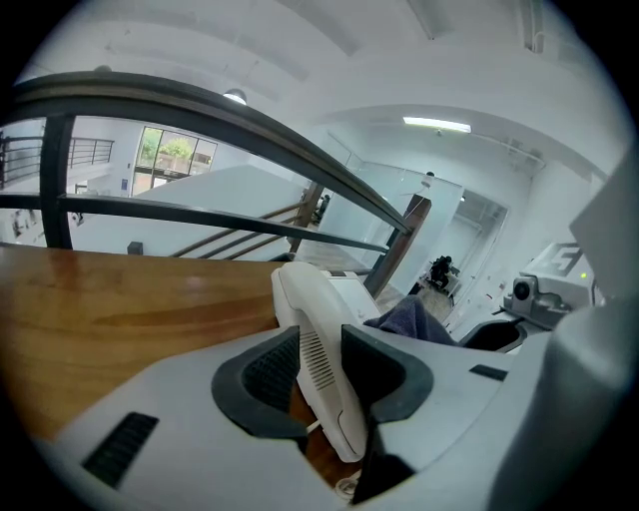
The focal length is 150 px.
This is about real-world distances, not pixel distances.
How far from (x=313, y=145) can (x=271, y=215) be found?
1.816 meters

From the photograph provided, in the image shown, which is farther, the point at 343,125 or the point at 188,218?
the point at 343,125

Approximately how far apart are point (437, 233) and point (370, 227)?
64.65 inches

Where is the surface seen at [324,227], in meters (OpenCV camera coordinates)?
(0.125, -0.950, 4.859)

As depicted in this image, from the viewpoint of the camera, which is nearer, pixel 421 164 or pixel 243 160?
pixel 421 164

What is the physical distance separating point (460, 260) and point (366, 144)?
515.7 cm

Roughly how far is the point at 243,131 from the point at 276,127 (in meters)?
0.066

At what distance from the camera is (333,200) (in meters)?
4.614

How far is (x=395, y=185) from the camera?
355.3 centimetres

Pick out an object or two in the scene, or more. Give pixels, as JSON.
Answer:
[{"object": "desk", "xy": [120, 309]}, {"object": "handset", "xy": [300, 300]}]

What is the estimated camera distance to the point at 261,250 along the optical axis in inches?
83.72

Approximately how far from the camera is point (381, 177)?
3.816 metres

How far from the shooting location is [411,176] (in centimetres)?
325.3

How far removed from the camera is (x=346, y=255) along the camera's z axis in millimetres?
4030

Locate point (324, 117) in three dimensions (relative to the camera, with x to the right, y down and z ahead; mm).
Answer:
(72, -2648, 2266)

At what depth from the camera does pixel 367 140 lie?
3.884m

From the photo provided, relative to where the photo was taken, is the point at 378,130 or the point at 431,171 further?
the point at 378,130

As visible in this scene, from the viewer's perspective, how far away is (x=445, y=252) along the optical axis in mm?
4502
